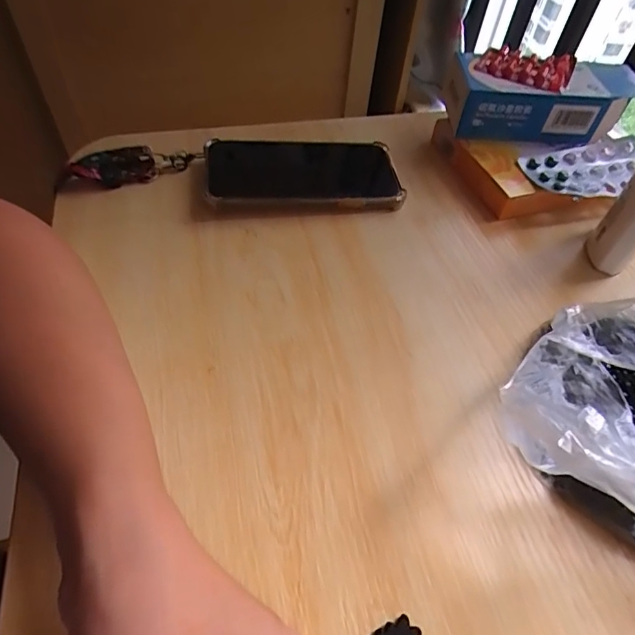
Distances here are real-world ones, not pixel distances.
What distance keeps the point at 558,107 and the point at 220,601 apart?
0.432 metres

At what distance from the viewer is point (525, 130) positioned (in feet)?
1.326

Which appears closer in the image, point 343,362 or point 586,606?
point 586,606

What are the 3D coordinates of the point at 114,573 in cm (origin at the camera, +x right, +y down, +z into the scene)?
(-6.4, 8.0, 14.3)

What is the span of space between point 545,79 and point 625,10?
48.3cm

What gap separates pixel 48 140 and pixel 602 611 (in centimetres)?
99.3

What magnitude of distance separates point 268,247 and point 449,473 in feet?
0.646

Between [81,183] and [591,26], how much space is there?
0.789 metres

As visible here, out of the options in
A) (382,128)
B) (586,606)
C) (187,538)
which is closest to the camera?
(187,538)

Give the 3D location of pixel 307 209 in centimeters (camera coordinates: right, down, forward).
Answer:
(-0.8, -8.6, 36.5)

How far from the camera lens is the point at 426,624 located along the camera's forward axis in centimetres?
20.0

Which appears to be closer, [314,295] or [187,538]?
[187,538]

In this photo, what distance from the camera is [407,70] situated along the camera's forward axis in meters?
0.935

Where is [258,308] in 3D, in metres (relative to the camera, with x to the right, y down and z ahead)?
(-0.039, -0.006, 0.301)

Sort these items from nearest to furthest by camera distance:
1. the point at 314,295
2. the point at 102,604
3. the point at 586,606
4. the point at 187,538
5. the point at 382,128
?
the point at 102,604, the point at 187,538, the point at 586,606, the point at 314,295, the point at 382,128

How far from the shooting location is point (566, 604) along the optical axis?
0.210m

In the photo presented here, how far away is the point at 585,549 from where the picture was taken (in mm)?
226

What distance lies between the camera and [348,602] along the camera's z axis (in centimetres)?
20.4

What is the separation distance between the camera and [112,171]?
37.8cm

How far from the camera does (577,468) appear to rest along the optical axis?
0.160 meters

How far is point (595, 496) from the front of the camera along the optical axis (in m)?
0.228

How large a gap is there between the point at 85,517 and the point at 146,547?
0.079 feet
